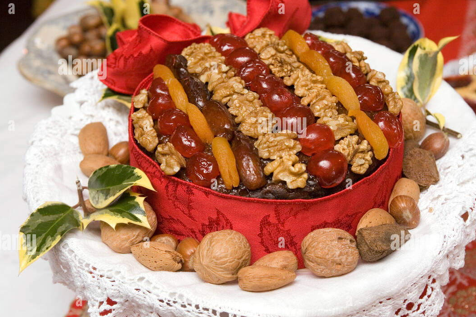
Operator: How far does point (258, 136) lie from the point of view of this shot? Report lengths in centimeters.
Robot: 59.9 cm
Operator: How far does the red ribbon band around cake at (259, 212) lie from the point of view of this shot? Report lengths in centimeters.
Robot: 57.6 cm
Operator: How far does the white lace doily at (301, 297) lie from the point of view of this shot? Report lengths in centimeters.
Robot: 54.3 cm
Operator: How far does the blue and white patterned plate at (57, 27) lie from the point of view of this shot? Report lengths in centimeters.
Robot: 92.2 cm
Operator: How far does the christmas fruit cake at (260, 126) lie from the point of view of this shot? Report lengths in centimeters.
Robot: 60.1 cm
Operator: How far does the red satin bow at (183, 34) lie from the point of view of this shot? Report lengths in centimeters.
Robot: 71.1 cm
